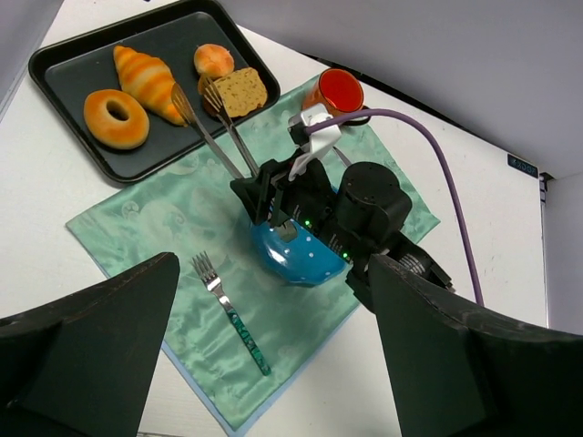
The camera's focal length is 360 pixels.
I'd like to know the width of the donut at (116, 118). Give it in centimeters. About 8.7 cm, judging by the image.
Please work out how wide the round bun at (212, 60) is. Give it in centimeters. Around 6.8 cm across.
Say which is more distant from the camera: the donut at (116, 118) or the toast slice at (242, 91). The toast slice is more distant.
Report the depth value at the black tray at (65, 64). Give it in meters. The depth is 0.541 m.
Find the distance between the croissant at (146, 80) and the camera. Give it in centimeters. 53.7 cm or so.
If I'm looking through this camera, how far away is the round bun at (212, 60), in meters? Around 0.598 m.
